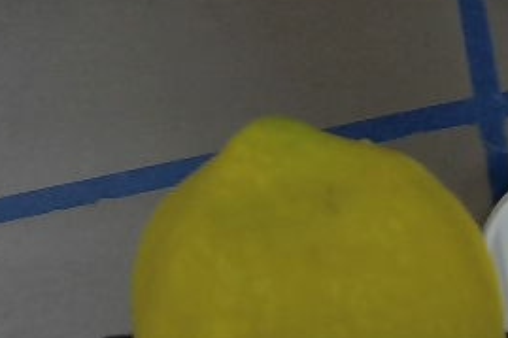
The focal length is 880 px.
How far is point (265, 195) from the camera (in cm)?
15.2
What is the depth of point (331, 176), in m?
0.15
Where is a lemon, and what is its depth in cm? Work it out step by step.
Position in the image: (318, 297)
Edges: (135, 317), (501, 317)
Size in pixels = 501 − 135 = 366 px
Physical size ≈ 6.2 cm
Distance = focal length × physical size ÷ size in pixels = 880 × 6.2 ÷ 366 = 14.9 cm
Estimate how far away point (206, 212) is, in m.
0.15
